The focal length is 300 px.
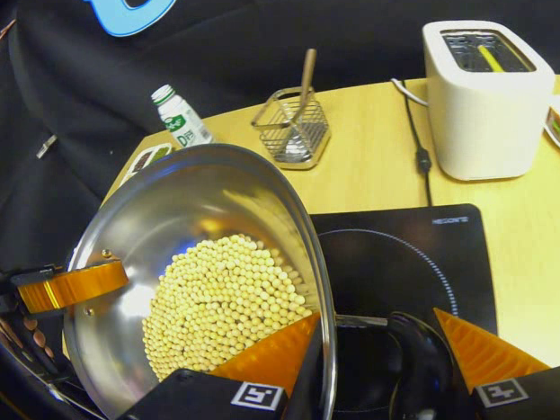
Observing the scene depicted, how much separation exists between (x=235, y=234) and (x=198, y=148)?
0.289ft

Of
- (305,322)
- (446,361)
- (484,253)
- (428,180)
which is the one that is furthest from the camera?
(428,180)

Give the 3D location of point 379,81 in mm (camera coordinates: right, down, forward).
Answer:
(237, -376, 641)

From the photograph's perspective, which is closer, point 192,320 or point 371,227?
point 192,320

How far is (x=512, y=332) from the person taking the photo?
18.5 centimetres

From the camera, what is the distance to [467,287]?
201 mm

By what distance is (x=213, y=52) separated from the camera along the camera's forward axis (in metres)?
0.666

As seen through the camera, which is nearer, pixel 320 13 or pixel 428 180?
pixel 428 180

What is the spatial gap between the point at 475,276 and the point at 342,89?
0.513 m

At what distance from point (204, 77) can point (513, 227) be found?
0.831 meters

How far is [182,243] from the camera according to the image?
0.285 metres

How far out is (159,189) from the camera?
267 millimetres

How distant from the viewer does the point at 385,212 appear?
0.271 m

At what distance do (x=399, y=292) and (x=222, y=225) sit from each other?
168 millimetres

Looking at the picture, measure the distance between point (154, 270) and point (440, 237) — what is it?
0.971 ft

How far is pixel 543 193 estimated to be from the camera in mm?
239

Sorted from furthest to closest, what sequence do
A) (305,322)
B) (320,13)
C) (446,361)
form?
(320,13) → (305,322) → (446,361)

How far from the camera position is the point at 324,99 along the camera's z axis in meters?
0.564

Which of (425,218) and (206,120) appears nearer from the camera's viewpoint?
(425,218)

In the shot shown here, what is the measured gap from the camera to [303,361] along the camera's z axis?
0.098 m

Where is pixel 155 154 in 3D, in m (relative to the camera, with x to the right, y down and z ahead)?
(-0.347, -0.155, 0.716)

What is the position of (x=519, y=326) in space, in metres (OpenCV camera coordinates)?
(0.212, 0.137, 0.184)

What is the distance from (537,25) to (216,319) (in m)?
0.895
